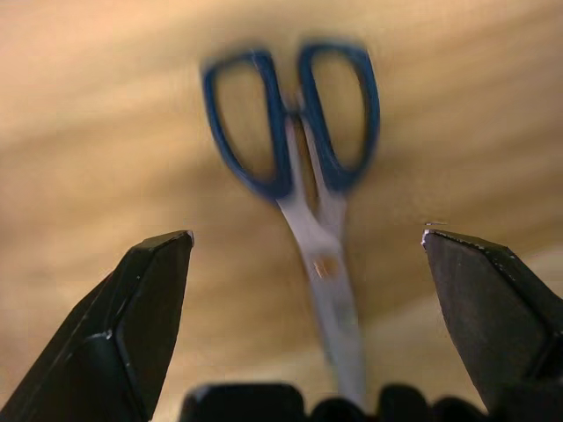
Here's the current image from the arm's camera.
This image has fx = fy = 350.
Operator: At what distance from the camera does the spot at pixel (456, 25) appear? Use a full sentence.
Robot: The camera is separated from the spot at pixel (456, 25) by 159 mm.
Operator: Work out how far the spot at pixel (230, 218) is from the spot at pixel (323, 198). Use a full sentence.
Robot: The spot at pixel (323, 198) lies at a distance from the spot at pixel (230, 218) of about 41 mm.
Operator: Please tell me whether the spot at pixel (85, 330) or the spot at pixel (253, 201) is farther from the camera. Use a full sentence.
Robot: As for the spot at pixel (85, 330) and the spot at pixel (253, 201), the farther away is the spot at pixel (253, 201).
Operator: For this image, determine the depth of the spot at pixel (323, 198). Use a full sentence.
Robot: Looking through the camera, the spot at pixel (323, 198) is about 150 mm away.
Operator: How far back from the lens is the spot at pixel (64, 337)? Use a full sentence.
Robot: The spot at pixel (64, 337) has a depth from the camera of 60 mm.
